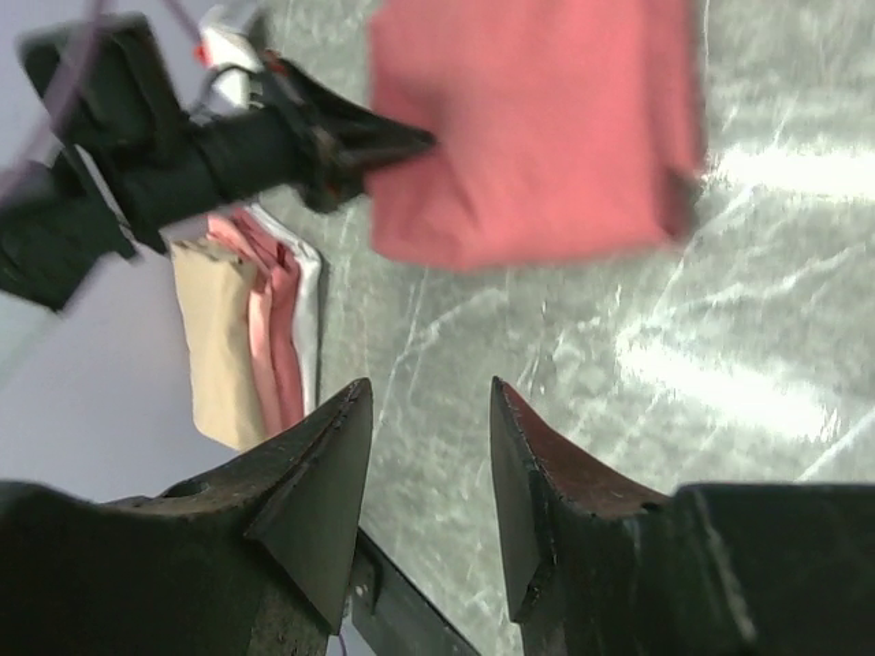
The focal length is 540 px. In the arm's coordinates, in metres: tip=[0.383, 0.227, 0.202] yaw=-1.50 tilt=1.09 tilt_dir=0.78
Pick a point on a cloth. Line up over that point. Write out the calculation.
Cloth: pixel (561, 108)
Where the gripper would land: (735, 331)
Error right in the image: about -0.090 m
Error up in the image: about 0.118 m
Image right, in the arm's axes = (cos(yaw), sin(yaw)) = (cos(-1.50), sin(-1.50)) = (0.071, -0.997)
Image up, in the arm's axes = (-sin(yaw), cos(yaw)) = (0.997, 0.071)
Move = error right * image right + error up * image up = -0.090 * (0.071, -0.997) + 0.118 * (0.997, 0.071) = (0.111, 0.098) m
Target = tip + move = (0.383, 0.227) + (0.111, 0.098) = (0.494, 0.325) m
Distance to move = sqrt(0.111^2 + 0.098^2) = 0.148 m
Lined up to begin with (within 0.02 m)? 0.148 >= 0.02, so no
